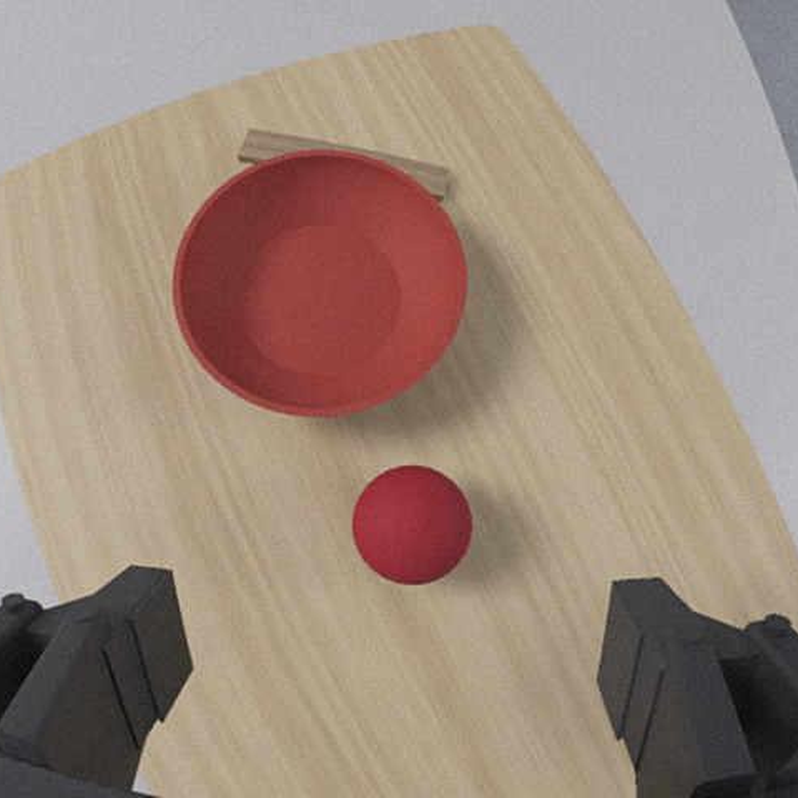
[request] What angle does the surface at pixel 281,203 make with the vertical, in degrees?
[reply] 47 degrees
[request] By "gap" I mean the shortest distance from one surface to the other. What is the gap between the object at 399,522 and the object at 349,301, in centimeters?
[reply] 2 centimeters
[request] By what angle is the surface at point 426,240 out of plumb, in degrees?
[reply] 39 degrees
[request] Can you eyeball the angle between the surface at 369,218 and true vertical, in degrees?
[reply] 51 degrees
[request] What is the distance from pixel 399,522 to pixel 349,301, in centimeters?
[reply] 10 centimeters
